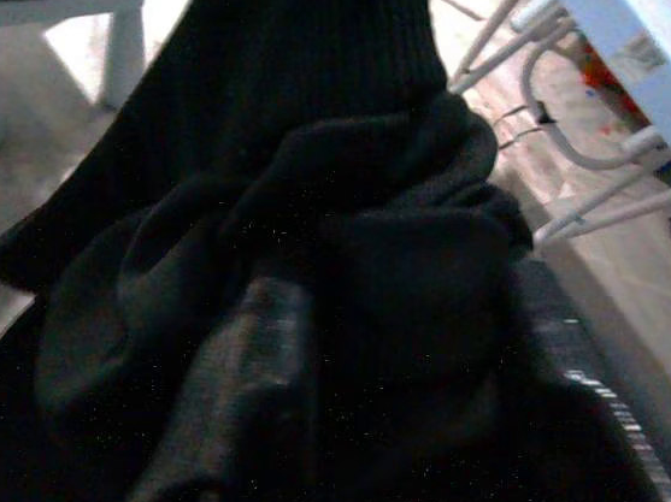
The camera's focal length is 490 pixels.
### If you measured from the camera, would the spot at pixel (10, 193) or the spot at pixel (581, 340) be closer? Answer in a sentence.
The nearer one is the spot at pixel (581, 340).

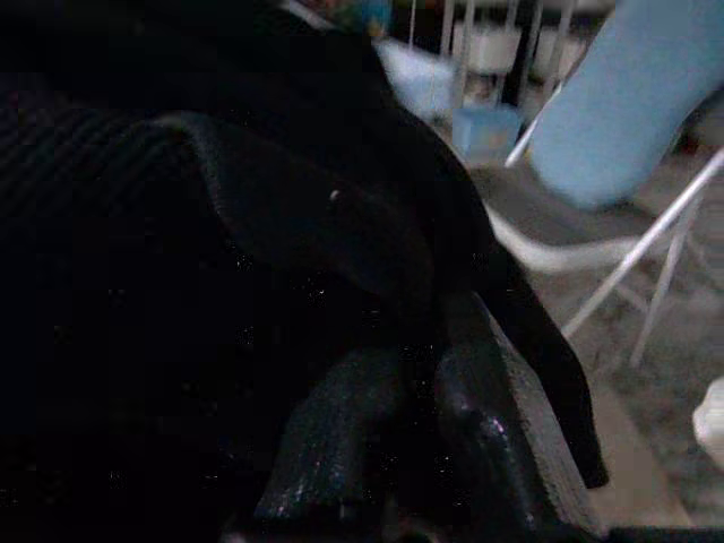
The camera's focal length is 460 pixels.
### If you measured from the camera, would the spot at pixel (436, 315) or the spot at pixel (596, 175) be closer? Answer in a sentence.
The nearer one is the spot at pixel (436, 315).

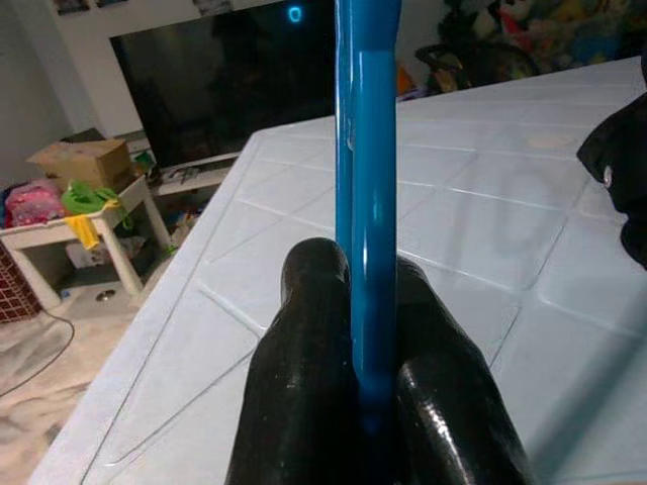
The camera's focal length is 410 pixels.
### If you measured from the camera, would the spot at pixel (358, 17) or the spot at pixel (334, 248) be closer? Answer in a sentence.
The nearer one is the spot at pixel (358, 17).

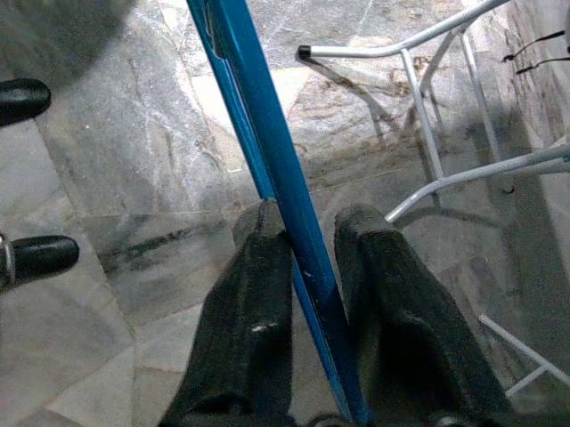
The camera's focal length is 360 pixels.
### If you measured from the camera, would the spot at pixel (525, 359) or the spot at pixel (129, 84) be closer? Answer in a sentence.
The nearer one is the spot at pixel (129, 84).

